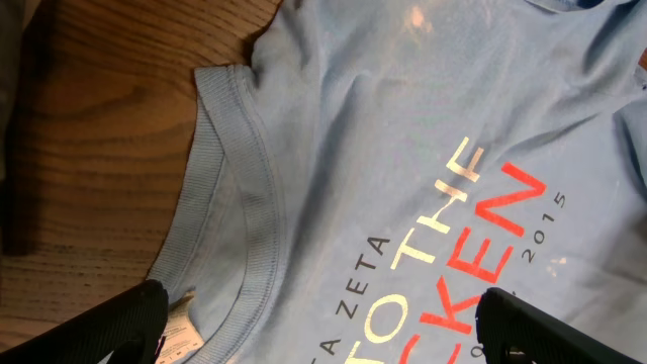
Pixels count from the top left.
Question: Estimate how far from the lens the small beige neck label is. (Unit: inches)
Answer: 6.9 inches

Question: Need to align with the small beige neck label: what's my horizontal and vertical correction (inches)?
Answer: 2.9 inches left; 3.2 inches down

